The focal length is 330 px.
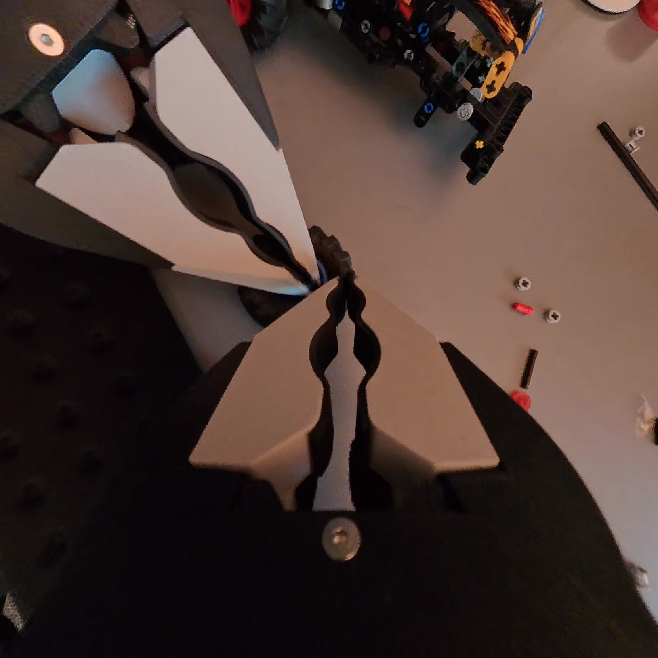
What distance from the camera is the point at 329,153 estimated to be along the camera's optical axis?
0.610 feet

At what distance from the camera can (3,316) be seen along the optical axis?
14.3 cm

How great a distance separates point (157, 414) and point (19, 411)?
0.170 ft

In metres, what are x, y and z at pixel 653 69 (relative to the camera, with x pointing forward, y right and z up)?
(0.215, 0.237, 0.189)

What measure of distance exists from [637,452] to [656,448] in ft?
0.045

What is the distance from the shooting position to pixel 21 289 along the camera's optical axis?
145 millimetres

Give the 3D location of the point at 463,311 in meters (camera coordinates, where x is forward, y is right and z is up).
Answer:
(0.185, 0.079, 0.011)

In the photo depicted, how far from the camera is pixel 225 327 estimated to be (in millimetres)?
171

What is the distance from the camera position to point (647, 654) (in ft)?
0.138

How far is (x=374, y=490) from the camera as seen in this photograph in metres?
0.171

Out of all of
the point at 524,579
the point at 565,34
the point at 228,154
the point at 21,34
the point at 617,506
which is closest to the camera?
the point at 524,579

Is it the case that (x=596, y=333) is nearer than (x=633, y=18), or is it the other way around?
(x=596, y=333)

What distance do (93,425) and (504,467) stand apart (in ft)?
0.507

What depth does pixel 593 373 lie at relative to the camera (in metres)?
0.189

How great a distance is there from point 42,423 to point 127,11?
0.488 ft

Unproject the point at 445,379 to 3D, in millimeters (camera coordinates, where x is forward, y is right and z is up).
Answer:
(82, 30, -13)

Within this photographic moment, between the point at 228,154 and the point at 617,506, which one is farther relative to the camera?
the point at 617,506

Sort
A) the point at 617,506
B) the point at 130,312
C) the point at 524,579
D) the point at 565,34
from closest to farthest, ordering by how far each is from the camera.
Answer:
the point at 524,579, the point at 130,312, the point at 617,506, the point at 565,34

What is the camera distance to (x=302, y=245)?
141 millimetres

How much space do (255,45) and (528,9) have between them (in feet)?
0.437

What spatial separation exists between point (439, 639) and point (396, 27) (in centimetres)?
22.4

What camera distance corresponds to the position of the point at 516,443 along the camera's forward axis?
0.221 feet

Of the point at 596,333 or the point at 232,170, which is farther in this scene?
the point at 596,333
